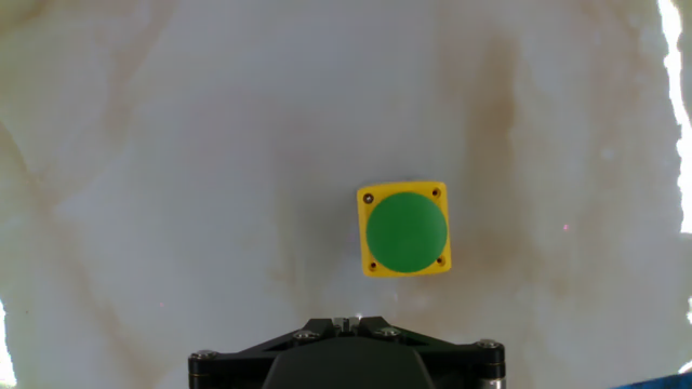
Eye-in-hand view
**Question:** the depth at pixel (657,258)?
[A] 25.4 cm
[B] 43.9 cm
**Answer:** B

**Question:** Please compute the straight-line distance between pixel (657,258) and pixel (378,273).
[A] 26.1 cm
[B] 16.9 cm
[C] 40.2 cm
[D] 62.1 cm
**Answer:** A

**Question:** Estimate how far pixel (122,358) lies from pixel (334,200) in the physical scene.
[A] 41.3 cm
[B] 23.8 cm
[C] 13.8 cm
**Answer:** B

**Question:** From this vantage point, how far off is pixel (261,162)?
[A] 43.0 cm
[B] 87.1 cm
[C] 21.2 cm
**Answer:** A

